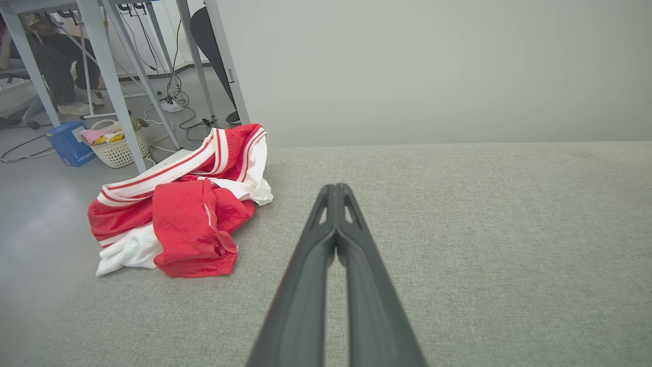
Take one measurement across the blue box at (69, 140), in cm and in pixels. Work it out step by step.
Real size ~ 19.6 cm
Edges: (62, 124), (80, 165)
Size in the image = sqrt((80 - 62)**2 + (165 - 124)**2) = 45 px
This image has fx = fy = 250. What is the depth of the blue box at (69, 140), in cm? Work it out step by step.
Depth = focal length * real size / size in the image = 250 * 19.6 / 45 = 108.9 cm
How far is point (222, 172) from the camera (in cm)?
32.6
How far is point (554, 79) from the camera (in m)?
0.502
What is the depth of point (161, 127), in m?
1.385
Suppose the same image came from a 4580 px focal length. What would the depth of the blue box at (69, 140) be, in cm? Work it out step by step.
Depth = focal length * real size / size in the image = 4580 * 19.6 / 45 = 1994.8 cm
